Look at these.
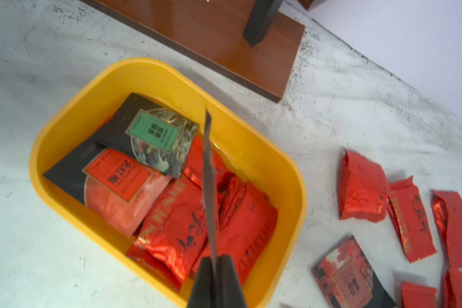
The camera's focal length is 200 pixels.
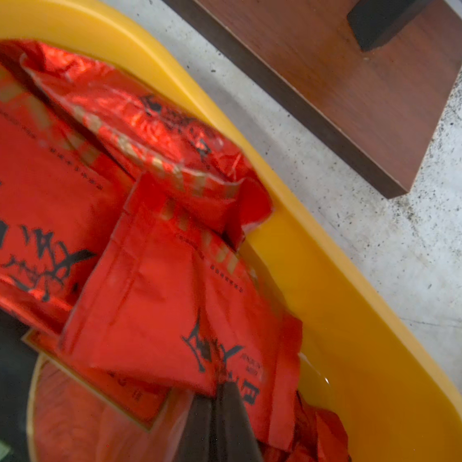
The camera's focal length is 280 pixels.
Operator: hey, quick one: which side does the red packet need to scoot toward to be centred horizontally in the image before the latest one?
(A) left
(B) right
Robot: (A)
